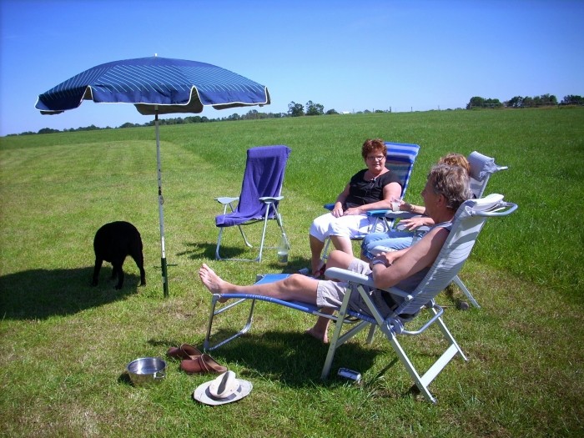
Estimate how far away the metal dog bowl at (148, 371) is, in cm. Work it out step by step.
Opposite edges: (126, 371), (165, 371)
Physical size ≈ 25.9 cm
Apparent size = 165 − 126 = 39 px
Focal length ≈ 480 px
Depth = focal length × physical size / apparent size = 480 × 25.9 / 39 = 318.8 cm
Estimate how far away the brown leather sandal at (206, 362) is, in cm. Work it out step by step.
Opposite edges: (180, 367), (226, 367)
Physical size ≈ 30.7 cm
Apparent size = 226 − 180 = 46 px
Depth = focal length × physical size / apparent size = 480 × 30.7 / 46 = 320.3 cm
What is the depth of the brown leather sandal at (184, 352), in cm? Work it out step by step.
Opposite edges: (166, 354), (201, 352)
Physical size ≈ 24.4 cm
Apparent size = √((201 − 166)² + (354 − 352)²) = 35 px
Depth = focal length × physical size / apparent size = 480 × 24.4 / 35 = 334.6 cm
